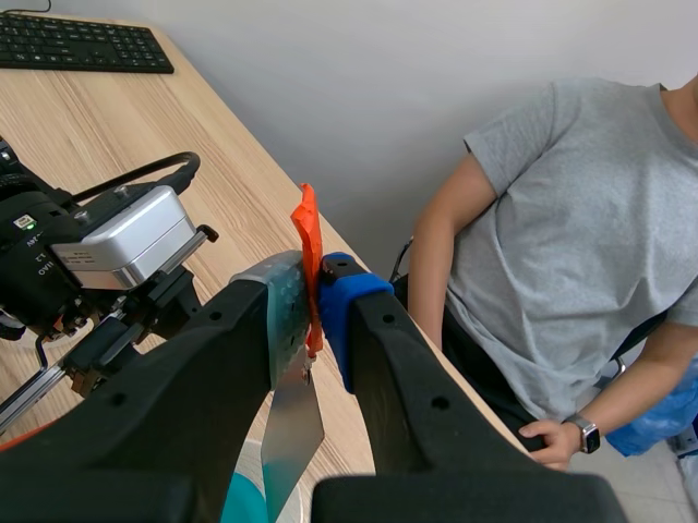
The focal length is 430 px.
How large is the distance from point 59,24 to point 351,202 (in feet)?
2.158

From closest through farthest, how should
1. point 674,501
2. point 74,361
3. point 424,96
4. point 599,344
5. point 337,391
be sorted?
point 74,361 → point 337,391 → point 599,344 → point 424,96 → point 674,501

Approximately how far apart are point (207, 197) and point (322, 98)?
430mm

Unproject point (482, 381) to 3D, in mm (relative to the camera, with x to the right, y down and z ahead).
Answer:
(229, 220, 766)

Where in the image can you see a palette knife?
(293, 420)

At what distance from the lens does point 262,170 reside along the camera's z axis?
2.123 feet

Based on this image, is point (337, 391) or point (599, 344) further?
point (599, 344)

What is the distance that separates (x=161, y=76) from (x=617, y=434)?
1.914 meters

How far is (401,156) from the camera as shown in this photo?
983 mm

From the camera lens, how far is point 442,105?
89.4 centimetres

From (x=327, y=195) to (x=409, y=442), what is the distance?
102.3 centimetres

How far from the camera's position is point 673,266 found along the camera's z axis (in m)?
0.706

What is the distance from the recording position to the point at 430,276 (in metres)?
0.776

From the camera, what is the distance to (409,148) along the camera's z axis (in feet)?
3.177

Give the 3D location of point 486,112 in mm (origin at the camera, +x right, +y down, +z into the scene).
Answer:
(281, -313, 905)

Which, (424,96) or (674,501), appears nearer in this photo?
(424,96)

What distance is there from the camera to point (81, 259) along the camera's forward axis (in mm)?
178

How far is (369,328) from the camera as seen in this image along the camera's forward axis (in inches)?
3.46
